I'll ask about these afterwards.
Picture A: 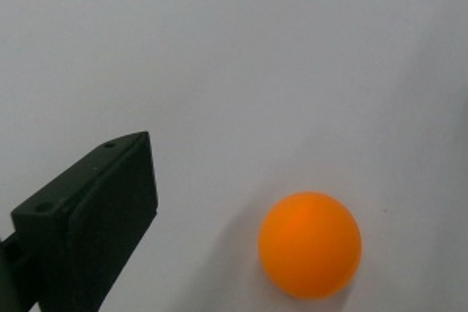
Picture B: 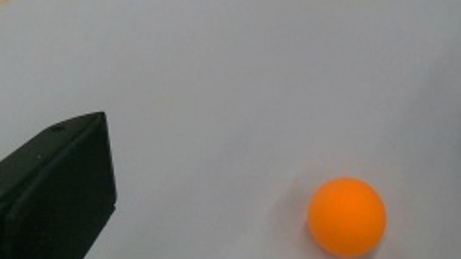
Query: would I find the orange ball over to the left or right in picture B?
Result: right
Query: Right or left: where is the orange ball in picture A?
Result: right
